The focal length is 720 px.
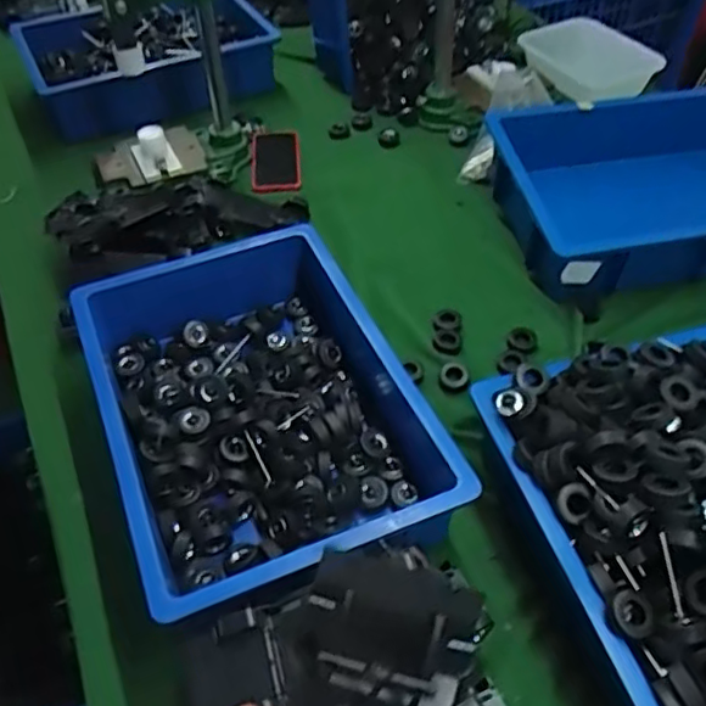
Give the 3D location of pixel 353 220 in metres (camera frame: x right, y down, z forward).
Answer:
(0.001, -0.220, 1.205)

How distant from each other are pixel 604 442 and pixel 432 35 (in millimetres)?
1149

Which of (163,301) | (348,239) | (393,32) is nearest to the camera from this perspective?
(163,301)

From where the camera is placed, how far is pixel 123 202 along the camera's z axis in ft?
3.883

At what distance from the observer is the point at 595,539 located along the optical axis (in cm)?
63.6

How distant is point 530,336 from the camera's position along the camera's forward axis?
986 mm

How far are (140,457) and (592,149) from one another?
0.927 m

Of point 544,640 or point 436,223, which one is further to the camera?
point 436,223

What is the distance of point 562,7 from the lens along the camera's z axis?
7.595 ft

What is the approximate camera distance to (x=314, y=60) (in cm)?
164.4

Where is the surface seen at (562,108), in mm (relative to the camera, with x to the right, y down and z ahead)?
(349, -406, 1205)

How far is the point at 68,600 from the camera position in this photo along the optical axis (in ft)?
3.487

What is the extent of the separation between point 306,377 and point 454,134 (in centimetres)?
73.2

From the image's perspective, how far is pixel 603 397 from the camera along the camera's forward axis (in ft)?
2.412

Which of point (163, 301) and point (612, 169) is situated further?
point (612, 169)

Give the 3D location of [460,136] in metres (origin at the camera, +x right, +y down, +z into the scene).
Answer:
(0.208, -0.418, 1.400)

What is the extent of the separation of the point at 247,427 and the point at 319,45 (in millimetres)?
1153

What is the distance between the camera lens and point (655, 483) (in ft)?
2.046

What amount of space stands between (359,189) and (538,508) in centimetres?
75.2

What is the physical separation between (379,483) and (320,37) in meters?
1.237

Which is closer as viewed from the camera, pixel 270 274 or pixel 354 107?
pixel 270 274

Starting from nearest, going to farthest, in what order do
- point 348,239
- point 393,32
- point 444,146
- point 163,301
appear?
point 163,301, point 348,239, point 444,146, point 393,32

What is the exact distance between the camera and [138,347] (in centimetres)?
95.4
